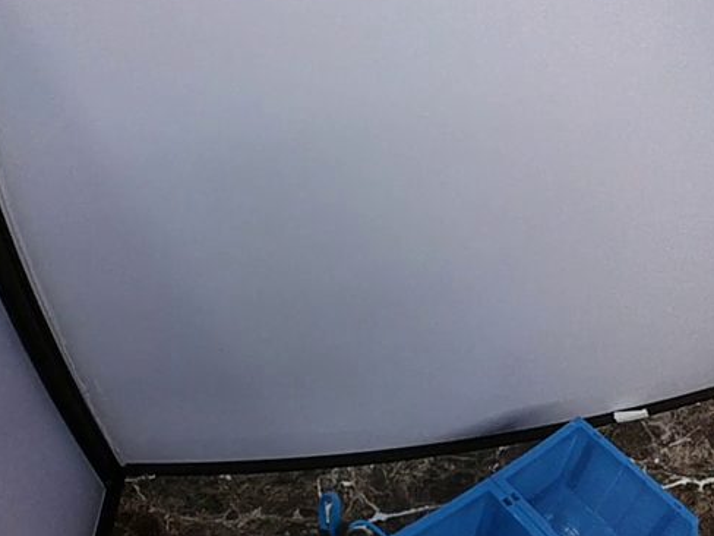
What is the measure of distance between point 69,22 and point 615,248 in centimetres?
63.1

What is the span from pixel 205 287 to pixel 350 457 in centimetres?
32.8

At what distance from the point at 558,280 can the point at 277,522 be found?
458 millimetres

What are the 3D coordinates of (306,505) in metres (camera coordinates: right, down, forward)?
(-0.062, 0.307, 0.598)

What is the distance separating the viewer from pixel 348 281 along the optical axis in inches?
21.18

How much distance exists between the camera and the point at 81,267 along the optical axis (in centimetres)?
49.2

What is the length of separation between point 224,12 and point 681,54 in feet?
1.53

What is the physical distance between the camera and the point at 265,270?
52.0cm

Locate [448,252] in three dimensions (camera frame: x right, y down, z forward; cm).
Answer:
(9.8, -1.7, 53.3)

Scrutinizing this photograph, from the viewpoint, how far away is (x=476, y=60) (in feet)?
1.41

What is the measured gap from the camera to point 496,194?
1.651 ft

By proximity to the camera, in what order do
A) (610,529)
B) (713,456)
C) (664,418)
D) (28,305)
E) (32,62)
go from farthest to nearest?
1. (664,418)
2. (713,456)
3. (610,529)
4. (28,305)
5. (32,62)

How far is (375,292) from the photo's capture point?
0.55 metres

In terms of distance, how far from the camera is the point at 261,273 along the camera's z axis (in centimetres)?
52.1

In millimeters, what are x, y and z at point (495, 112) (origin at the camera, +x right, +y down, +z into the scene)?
(134, -150, 457)

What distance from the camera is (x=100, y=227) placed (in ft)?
1.55

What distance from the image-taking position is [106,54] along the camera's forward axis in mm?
383

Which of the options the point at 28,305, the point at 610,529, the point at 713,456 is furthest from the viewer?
the point at 713,456

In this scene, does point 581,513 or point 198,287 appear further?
point 581,513

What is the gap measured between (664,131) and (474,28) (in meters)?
0.26

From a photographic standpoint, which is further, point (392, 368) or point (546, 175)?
point (392, 368)

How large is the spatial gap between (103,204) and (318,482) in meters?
0.44
